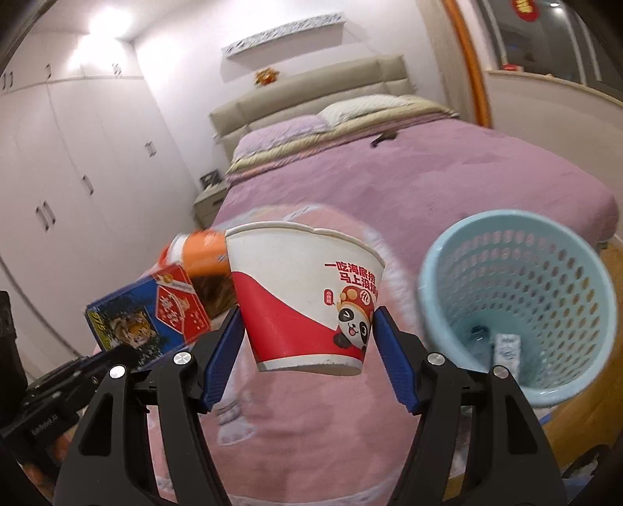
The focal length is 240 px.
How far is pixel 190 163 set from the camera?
2114 millimetres

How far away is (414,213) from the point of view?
620mm

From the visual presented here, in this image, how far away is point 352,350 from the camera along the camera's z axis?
0.098 metres

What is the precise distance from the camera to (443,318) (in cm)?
19.0

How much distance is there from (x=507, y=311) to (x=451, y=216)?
1.021 ft

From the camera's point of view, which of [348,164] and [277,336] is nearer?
[277,336]

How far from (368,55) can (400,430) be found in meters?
2.577

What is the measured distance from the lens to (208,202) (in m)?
2.023

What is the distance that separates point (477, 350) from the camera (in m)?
0.326

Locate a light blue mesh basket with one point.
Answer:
(518, 296)

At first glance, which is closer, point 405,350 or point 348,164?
point 405,350

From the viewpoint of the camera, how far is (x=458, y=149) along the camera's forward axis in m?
0.883

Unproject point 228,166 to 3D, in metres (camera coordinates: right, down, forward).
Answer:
(-0.825, -0.858, 2.185)

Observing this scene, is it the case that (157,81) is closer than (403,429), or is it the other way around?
(403,429)

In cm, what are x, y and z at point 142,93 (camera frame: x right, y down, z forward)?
(-155.9, -147.1, 142.3)

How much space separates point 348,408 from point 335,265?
4.65 inches

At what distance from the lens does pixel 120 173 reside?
1164 millimetres

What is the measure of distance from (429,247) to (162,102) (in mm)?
2579
